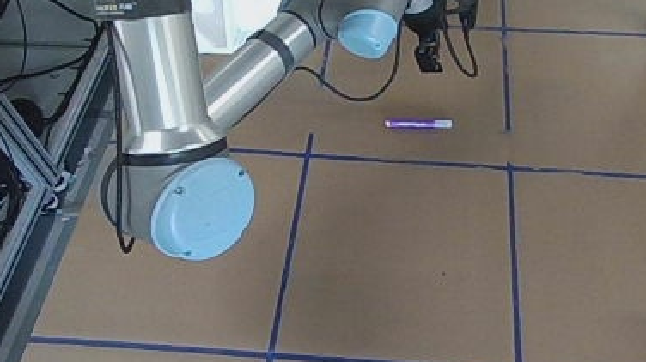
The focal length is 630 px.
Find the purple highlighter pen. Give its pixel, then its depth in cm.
(394, 122), 129.2 cm
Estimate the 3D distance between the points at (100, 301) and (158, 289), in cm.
9.7
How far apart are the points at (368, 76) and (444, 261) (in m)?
0.47
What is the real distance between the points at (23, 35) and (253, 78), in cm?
205.9
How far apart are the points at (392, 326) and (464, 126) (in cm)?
45.7
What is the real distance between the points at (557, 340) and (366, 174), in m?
0.46
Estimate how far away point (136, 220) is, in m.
0.69
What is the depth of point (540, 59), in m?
1.41
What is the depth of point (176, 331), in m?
1.05
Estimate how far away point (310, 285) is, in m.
1.09
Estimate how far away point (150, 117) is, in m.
0.66
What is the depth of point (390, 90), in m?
1.35
